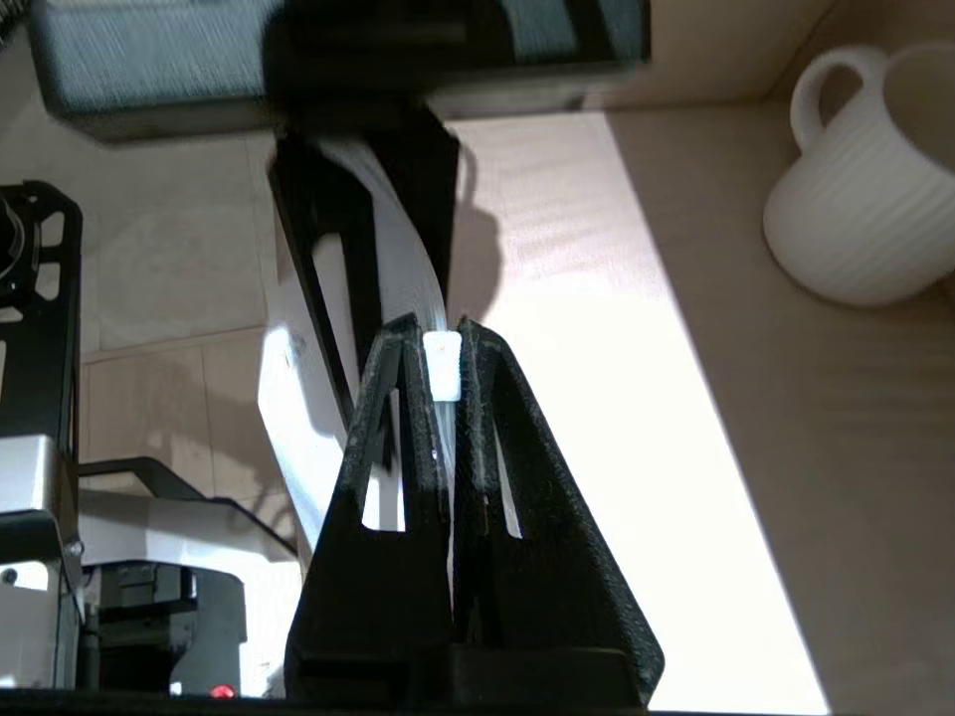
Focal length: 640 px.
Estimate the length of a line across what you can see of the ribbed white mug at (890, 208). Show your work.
Physical size ≈ 11.9 cm
Edges: (890, 56), (890, 302)
Size in pixels = 302 - 56 = 246 px
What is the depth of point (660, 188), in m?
0.37
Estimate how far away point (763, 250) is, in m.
0.35
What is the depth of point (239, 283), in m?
1.25
